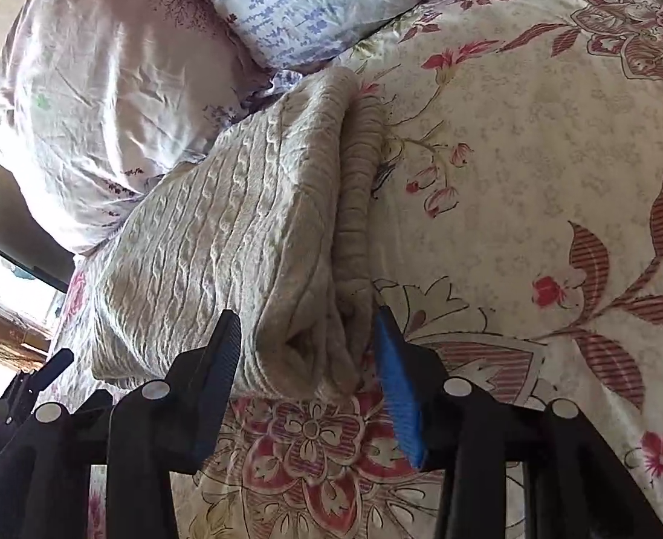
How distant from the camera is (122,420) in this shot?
6.6 centimetres

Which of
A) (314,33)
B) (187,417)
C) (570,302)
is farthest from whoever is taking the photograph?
(314,33)

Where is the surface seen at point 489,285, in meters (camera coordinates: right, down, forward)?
(0.063, 0.007, 0.138)

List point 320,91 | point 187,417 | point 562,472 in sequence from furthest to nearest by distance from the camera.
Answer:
1. point 320,91
2. point 187,417
3. point 562,472

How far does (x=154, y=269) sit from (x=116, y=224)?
0.357m

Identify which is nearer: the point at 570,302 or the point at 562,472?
the point at 562,472

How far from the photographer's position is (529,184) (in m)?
0.142

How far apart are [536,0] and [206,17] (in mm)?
294

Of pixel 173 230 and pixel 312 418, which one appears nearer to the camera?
pixel 312 418

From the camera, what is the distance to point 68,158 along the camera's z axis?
36.7 cm

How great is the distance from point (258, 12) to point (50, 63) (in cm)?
24.3

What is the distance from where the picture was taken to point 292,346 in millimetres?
135

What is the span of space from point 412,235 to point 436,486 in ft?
0.368

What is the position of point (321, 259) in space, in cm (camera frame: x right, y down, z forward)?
(-0.4, -0.4, 14.7)

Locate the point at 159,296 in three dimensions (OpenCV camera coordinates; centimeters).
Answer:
(-10.5, 1.8, 21.2)

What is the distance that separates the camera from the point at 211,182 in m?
0.235

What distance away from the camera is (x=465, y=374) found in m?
0.129

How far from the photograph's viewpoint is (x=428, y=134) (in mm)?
194

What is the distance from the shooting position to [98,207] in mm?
447

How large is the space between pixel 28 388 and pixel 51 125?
30.5 centimetres

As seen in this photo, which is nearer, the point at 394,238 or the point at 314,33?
the point at 394,238

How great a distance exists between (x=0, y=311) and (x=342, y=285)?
107.90 inches

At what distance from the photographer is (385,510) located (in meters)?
0.122
